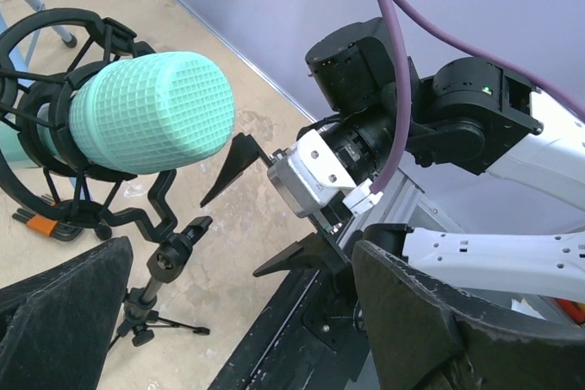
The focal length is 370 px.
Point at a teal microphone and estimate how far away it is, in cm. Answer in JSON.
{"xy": [152, 110], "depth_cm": 11.7}
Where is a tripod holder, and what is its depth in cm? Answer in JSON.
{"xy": [167, 261], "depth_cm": 20.7}
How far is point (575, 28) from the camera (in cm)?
47.4
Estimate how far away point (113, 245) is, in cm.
13.0
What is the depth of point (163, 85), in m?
0.12
